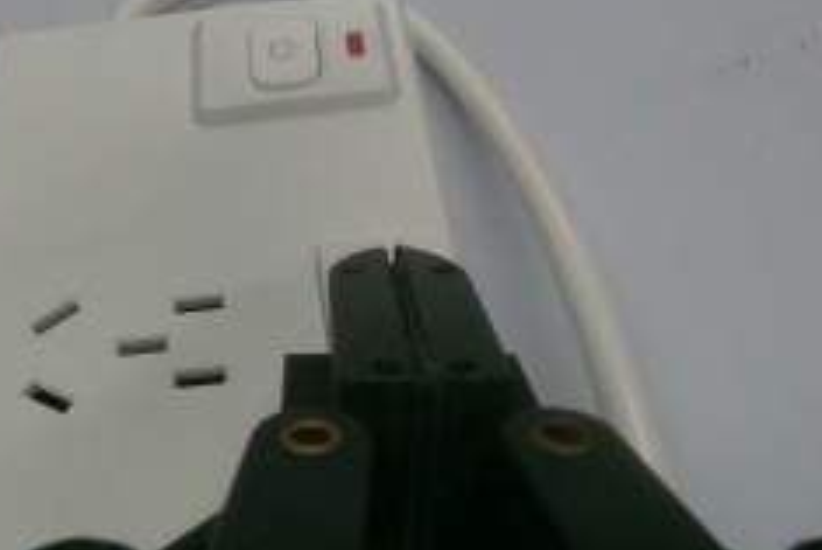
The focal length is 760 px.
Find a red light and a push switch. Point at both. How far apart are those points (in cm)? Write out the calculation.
Red light: at (358, 43), depth ≈ 14.6 cm
Push switch: at (278, 61), depth ≈ 14.4 cm
Difference across the image ≈ 1.6 cm
Depth difference = 14.6 - 14.4 = 0.2 cm
Straight-line distance = √(difference across the image² + depth difference²) = √(1.6² + 0.2²) = 1.6 cm
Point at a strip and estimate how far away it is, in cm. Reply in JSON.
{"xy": [92, 236], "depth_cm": 13.1}
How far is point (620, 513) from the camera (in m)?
0.06
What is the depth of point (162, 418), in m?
0.11
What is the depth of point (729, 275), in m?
0.15
